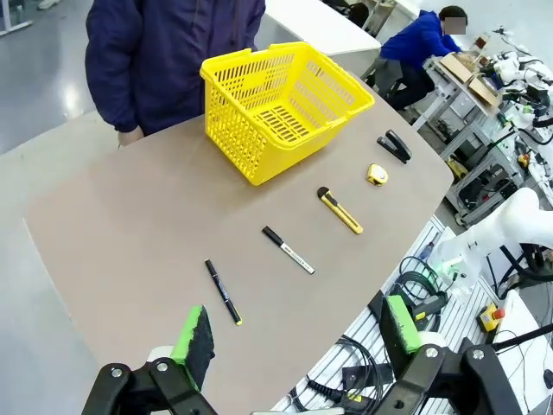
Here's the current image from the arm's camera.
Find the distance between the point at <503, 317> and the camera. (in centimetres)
I'd estimate 91.0 centimetres.
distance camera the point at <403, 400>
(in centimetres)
Approximately 7.6 centimetres.
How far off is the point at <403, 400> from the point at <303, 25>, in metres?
It's about 1.532 metres.
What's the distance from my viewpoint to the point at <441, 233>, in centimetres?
That's 108.8 centimetres.
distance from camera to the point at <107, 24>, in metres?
Maybe 0.484 metres.
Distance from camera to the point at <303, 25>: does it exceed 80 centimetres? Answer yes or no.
yes
